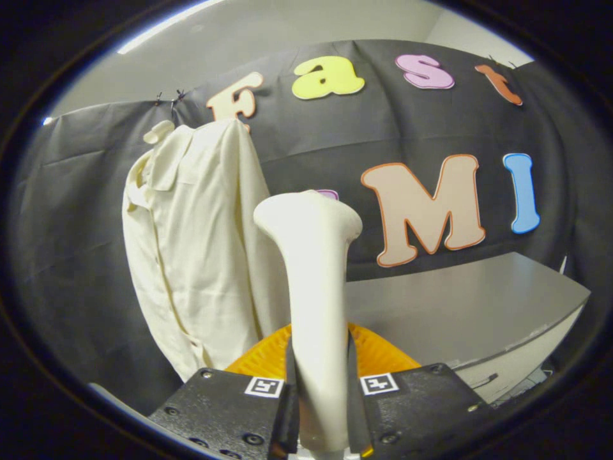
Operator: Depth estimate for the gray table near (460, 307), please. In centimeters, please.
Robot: 24 cm.
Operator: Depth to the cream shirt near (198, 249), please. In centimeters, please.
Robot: 25 cm.
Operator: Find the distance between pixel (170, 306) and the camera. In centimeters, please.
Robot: 29 cm.
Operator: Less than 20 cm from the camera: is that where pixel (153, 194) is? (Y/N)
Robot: N.
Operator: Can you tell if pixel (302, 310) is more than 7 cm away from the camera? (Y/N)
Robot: Y.
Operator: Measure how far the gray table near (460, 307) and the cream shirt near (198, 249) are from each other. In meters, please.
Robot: 0.39 m.
